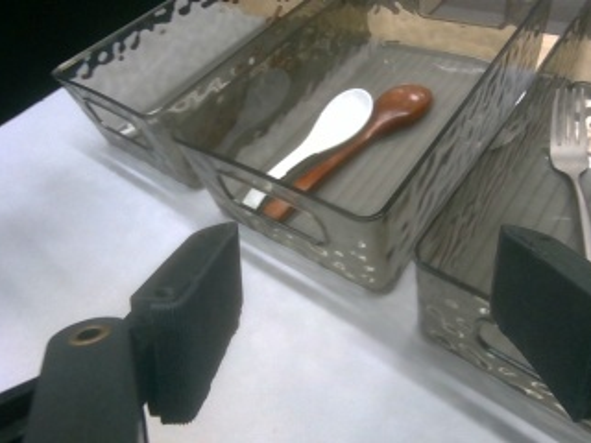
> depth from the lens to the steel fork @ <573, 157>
About 10.2 in
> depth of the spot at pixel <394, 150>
About 12.2 in
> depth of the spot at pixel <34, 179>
About 15.9 in
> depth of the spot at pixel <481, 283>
About 8.9 in
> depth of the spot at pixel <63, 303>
About 11.7 in
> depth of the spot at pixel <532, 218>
About 9.5 in
